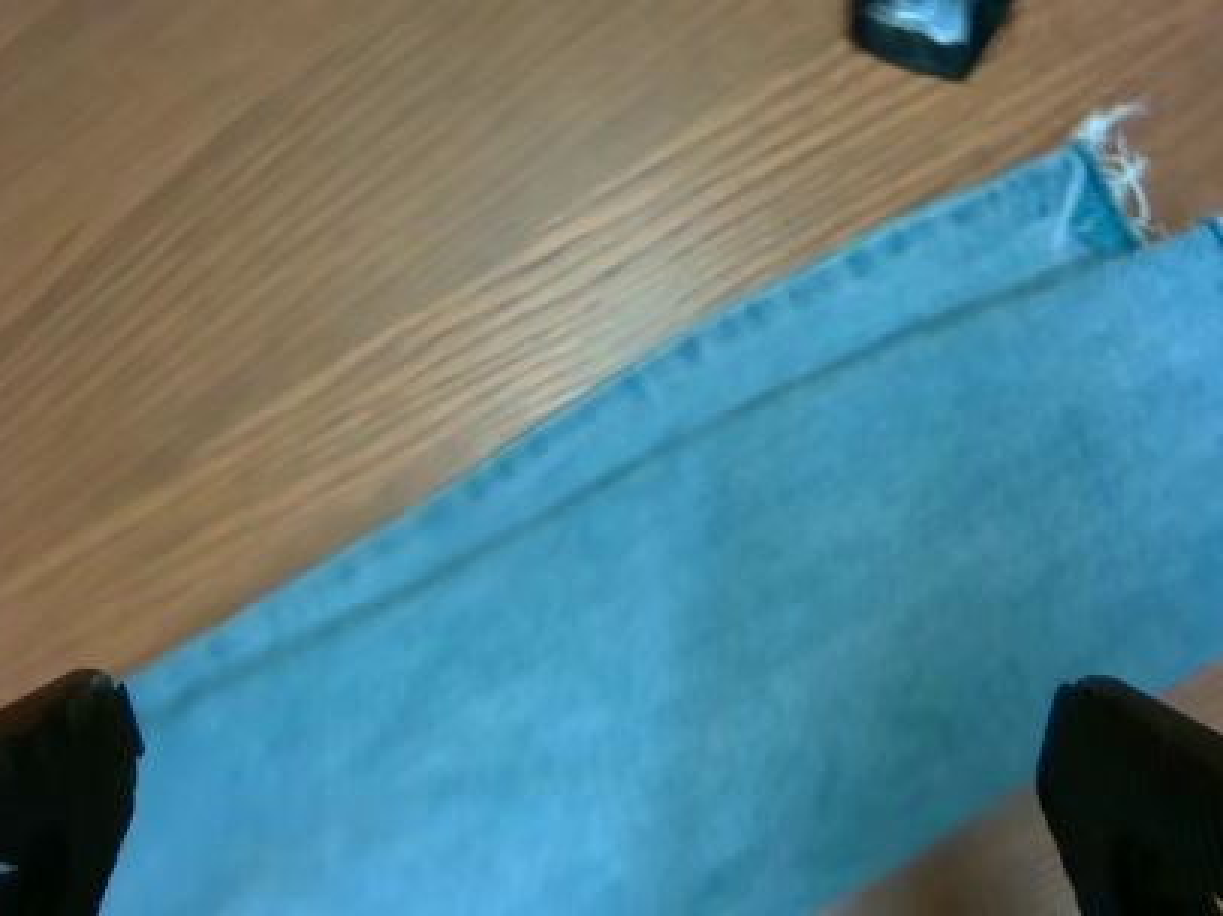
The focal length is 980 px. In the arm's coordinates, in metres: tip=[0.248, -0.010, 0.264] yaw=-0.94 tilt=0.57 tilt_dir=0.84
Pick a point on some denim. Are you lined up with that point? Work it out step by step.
Denim: at (661, 685)
Where the gripper would land: (688, 554)
Error right in the picture ≈ -0.010 m
Error up in the picture ≈ -0.049 m
Picture right, in the arm's axes = (cos(yaw), sin(yaw)) = (cos(-0.94), sin(-0.94)) = (0.590, -0.808)
Picture up, in the arm's axes = (-sin(yaw), cos(yaw)) = (0.808, 0.590)
Move = error right × picture right + error up × picture up = -0.010 × (0.590, -0.808) + (-0.049) × (0.808, 0.590) = (-0.045, -0.021) m
New position = tip + move = (0.248, -0.010) + (-0.045, -0.021) = (0.203, -0.031) m
Distance to move = √((-0.045)² + (-0.021)²) = 0.050 m
Lined up (within 0.02 m)? 0.050 ≥ 0.02, so no
